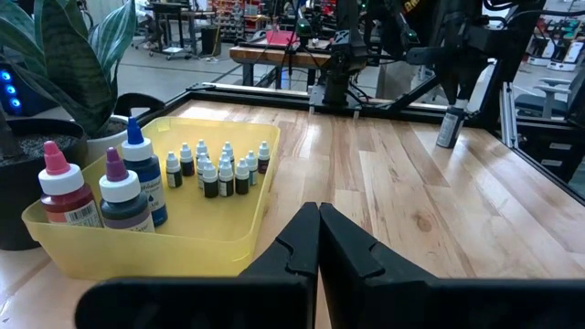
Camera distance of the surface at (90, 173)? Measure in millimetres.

Approximately 303mm

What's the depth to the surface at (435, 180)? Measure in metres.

Approximately 0.463m

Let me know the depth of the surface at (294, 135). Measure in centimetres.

Approximately 58.3cm

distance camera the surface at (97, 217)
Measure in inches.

Approximately 10.1in

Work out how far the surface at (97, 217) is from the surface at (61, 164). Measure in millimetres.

Approximately 54mm

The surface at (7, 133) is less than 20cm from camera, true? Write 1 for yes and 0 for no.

0

